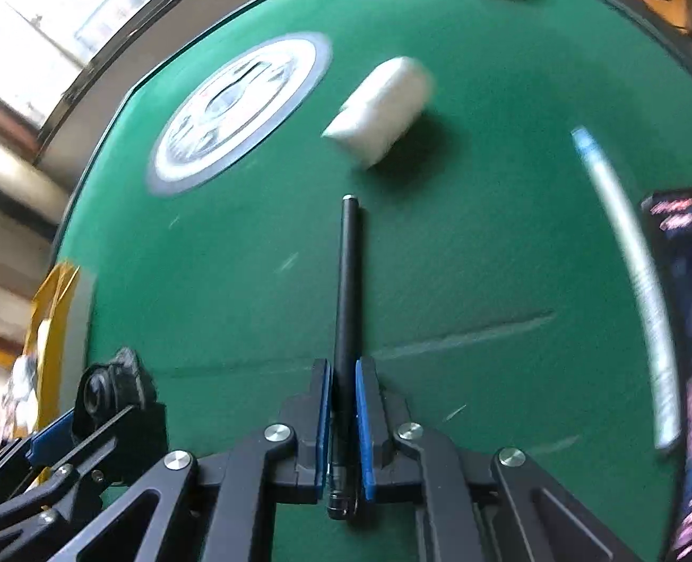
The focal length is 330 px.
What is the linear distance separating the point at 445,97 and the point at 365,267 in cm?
11.6

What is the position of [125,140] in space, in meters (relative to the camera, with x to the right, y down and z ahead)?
(-0.369, -0.236, 0.420)

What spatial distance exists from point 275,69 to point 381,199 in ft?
0.71

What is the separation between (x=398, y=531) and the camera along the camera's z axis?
102 mm

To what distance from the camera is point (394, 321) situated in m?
0.14

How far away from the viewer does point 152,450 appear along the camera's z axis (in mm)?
127

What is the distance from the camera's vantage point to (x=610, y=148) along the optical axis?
0.12 m

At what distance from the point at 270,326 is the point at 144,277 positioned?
0.14 meters

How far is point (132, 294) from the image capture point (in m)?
0.23

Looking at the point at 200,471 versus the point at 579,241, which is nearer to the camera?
the point at 200,471

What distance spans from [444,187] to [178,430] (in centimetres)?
20.3

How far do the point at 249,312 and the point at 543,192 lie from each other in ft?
0.52

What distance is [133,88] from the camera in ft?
1.88

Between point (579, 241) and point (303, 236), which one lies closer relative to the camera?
point (579, 241)

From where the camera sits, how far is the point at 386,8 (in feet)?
0.80

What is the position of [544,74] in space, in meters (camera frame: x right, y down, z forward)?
(0.121, -0.126, 0.142)

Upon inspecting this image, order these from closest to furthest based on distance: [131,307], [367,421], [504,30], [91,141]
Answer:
[367,421], [504,30], [131,307], [91,141]

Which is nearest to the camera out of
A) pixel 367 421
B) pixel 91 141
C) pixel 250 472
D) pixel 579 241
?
pixel 250 472

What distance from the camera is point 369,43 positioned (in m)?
0.22

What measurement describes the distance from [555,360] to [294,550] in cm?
14.2

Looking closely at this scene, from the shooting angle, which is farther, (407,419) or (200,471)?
(407,419)

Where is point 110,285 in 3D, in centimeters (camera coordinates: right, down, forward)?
(-22.5, 0.4, 25.4)

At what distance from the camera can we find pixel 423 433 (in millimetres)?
79
